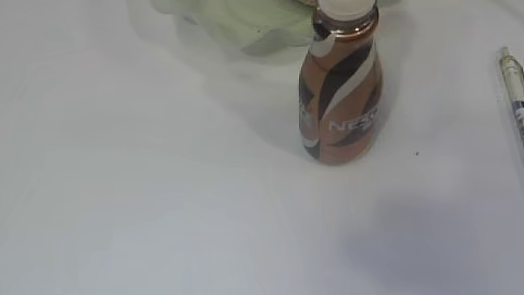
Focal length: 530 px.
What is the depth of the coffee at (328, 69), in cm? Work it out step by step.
Physical size ≈ 5.0 cm
Edge pixels: (300, 69), (381, 69)
Size in the image = 381 − 300 = 81 px
Distance from the camera = focal length × physical size / size in the image = 530 × 5.0 / 81 = 32.7 cm
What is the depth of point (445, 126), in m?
0.425
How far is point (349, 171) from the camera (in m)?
0.419
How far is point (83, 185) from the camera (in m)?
0.439
